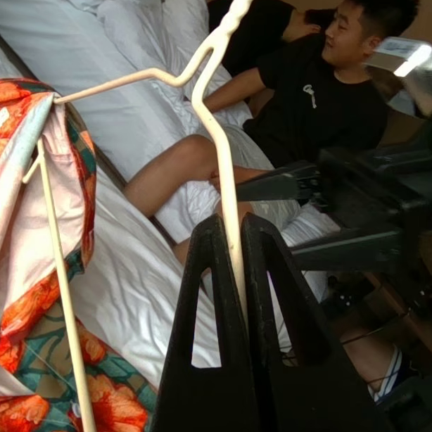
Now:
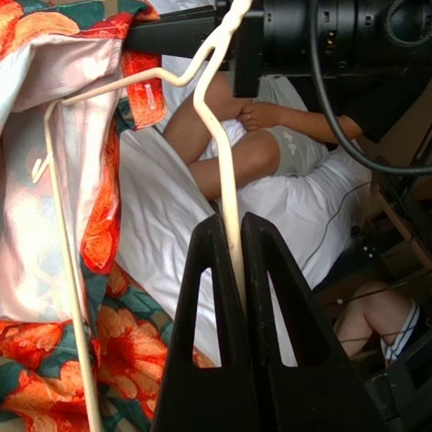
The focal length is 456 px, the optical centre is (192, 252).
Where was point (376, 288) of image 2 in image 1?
[356, 335]
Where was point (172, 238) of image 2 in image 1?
[147, 304]
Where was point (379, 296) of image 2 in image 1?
[360, 342]
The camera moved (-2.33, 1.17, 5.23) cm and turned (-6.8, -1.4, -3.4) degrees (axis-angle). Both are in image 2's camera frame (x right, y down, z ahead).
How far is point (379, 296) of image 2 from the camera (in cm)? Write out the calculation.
Same point in image 1: (360, 342)
Lens distortion: small
Without the rotation = (360, 342) rotated by (6.8, 1.4, 3.4) degrees = (366, 297)
Parallax in x = 366 - 379 = -13 px
Pixels from centre = 366 - 192 = 174 px
Depth = (focal length · move right - pixels from centre · move ahead) / parallax = (456 · (-2.33) - 174 · 5.23) / (-13) = (-1062.48 - 910.02) / (-13) = -1972.5 / (-13) = 151.7 cm
